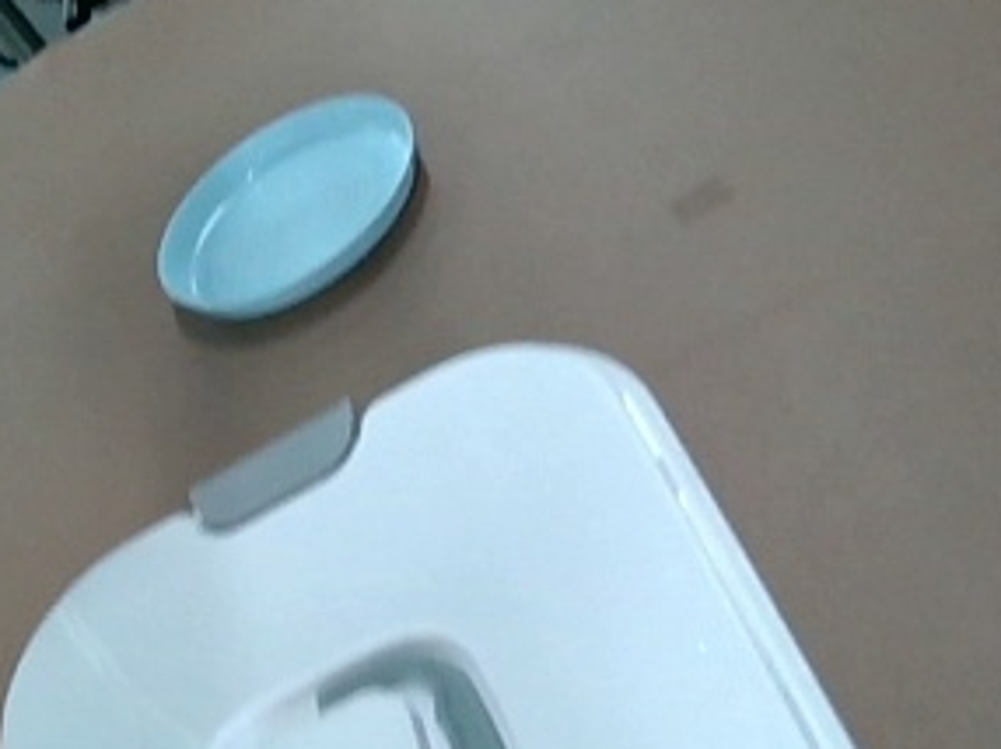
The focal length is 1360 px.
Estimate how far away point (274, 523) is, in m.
0.420
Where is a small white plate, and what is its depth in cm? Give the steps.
Location: (306, 197)
Edge pixels: (169, 296), (411, 123)
Apparent size = sqrt((411 - 169)**2 + (296 - 123)**2) = 297 px
Physical size ~ 18.0 cm
Depth = focal length * physical size / apparent size = 1360 * 18.0 / 297 = 82.4 cm
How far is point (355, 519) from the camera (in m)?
0.405
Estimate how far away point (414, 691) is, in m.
0.355
